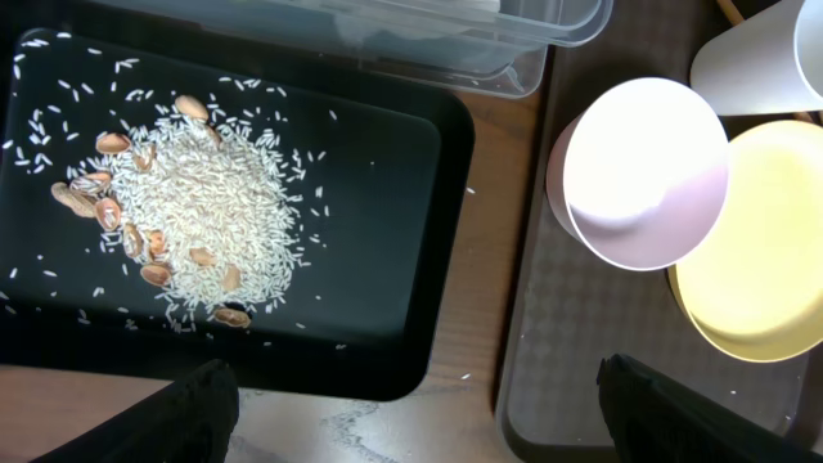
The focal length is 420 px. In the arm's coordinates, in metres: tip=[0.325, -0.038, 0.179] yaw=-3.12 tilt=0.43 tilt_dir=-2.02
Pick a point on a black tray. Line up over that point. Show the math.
Black tray: pixel (392, 184)
Going straight down, the gripper lands at: (355, 261)
Offset right in the image ≈ 0.024 m
Offset up in the image ≈ 0.051 m
Image right, in the arm's axes = (cos(yaw), sin(yaw)) = (cos(-3.12), sin(-3.12)) = (-1.000, -0.022)
Image up, in the arm's axes = (-sin(yaw), cos(yaw)) = (0.022, -1.000)
Move = offset right × image right + offset up × image up = 0.024 × (-1.000, -0.022) + 0.051 × (0.022, -1.000) = (-0.023, -0.052) m
Target = tip + move = (0.325, -0.038) + (-0.023, -0.052) = (0.302, -0.090) m
Distance to move = √((-0.023)² + (-0.052)²) = 0.057 m
Lined up to begin with (within 0.02 m)? 0.057 ≥ 0.02, so no
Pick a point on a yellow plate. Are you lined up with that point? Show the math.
Yellow plate: pixel (747, 282)
Going straight down, the gripper lands at: (355, 261)
Offset right in the image ≈ 0.313 m
Offset up in the image ≈ -0.021 m
Image right, in the arm's axes = (cos(yaw), sin(yaw)) = (cos(-3.12), sin(-3.12)) = (-1.000, -0.022)
Image up, in the arm's axes = (-sin(yaw), cos(yaw)) = (0.022, -1.000)
Move = offset right × image right + offset up × image up = 0.313 × (-1.000, -0.022) + (-0.021) × (0.022, -1.000) = (-0.313, 0.014) m
Target = tip + move = (0.325, -0.038) + (-0.313, 0.014) = (0.012, -0.024) m
Distance to move = √((-0.313)² + 0.014²) = 0.313 m
Lined up (within 0.02 m)? 0.313 ≥ 0.02, so no
